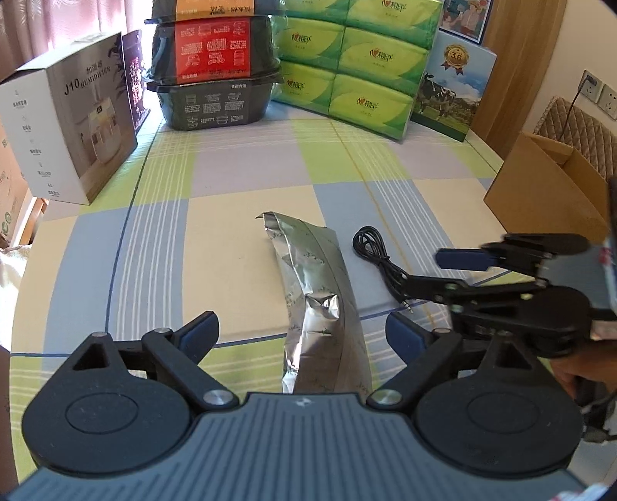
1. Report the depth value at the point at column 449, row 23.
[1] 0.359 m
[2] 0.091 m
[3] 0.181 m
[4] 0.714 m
1
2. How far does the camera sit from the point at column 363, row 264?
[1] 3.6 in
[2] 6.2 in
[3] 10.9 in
3
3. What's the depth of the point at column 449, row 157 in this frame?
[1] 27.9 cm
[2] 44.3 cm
2
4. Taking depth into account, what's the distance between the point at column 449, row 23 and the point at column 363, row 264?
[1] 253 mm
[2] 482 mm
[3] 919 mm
2
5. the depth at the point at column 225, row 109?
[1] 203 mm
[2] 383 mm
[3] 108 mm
2
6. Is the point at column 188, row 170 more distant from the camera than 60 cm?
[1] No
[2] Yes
1
